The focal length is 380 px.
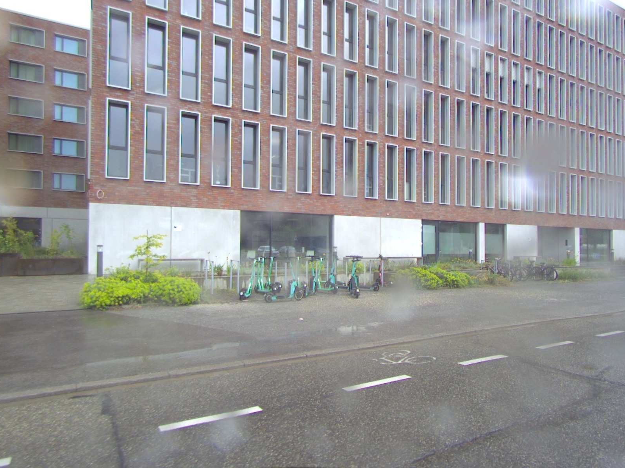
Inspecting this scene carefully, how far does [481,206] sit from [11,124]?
37.9m

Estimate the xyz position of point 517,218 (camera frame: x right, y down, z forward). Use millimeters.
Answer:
(13952, -1038, 26694)

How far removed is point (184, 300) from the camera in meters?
9.68

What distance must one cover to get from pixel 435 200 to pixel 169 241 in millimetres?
15166

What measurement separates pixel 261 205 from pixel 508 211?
17836mm

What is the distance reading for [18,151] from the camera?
3233 cm

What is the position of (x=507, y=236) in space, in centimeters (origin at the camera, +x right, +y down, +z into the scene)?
(1302, 14, 2615)

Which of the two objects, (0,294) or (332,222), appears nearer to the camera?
(0,294)

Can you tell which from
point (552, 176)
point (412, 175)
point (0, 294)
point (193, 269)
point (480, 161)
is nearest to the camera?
point (0, 294)

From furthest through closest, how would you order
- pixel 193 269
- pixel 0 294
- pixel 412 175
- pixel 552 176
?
1. pixel 552 176
2. pixel 412 175
3. pixel 193 269
4. pixel 0 294

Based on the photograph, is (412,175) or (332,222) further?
(412,175)

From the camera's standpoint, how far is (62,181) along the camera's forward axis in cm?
3411

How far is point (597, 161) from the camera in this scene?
1267 inches

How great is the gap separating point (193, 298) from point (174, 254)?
5744mm

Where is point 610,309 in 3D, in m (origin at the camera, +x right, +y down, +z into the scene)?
(8.46, 2.07, 11.20)

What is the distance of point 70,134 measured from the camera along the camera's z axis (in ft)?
113

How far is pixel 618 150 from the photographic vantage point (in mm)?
33612

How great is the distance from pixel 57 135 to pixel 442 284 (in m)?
35.3

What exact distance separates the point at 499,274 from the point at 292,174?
401 inches

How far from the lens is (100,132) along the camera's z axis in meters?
14.3

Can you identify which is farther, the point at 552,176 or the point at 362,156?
the point at 552,176

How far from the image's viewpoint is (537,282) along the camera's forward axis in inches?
720

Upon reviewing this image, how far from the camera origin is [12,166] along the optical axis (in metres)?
38.5
